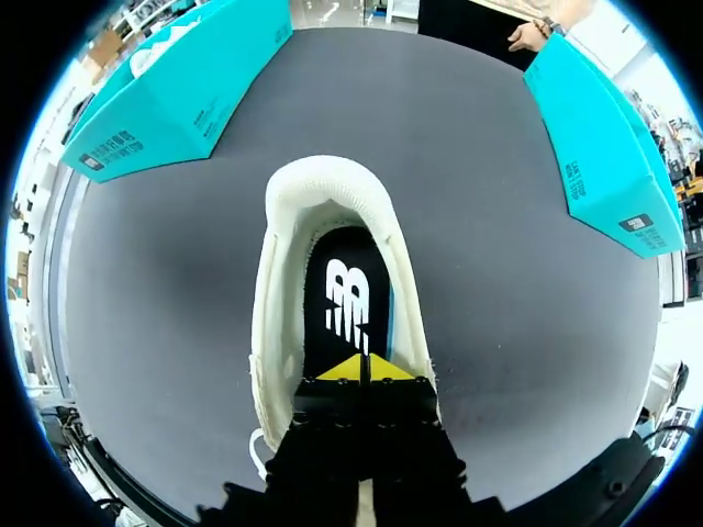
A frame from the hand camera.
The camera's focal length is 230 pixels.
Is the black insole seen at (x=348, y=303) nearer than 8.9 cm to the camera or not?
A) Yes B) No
B
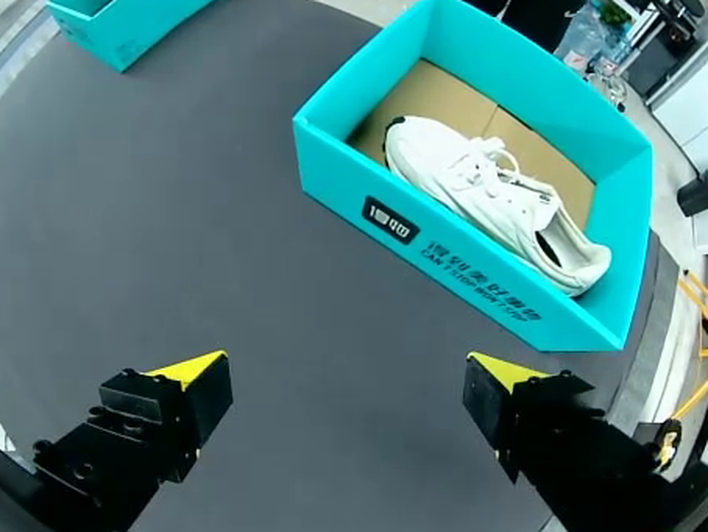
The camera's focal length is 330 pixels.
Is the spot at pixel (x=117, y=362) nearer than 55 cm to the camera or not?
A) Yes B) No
A
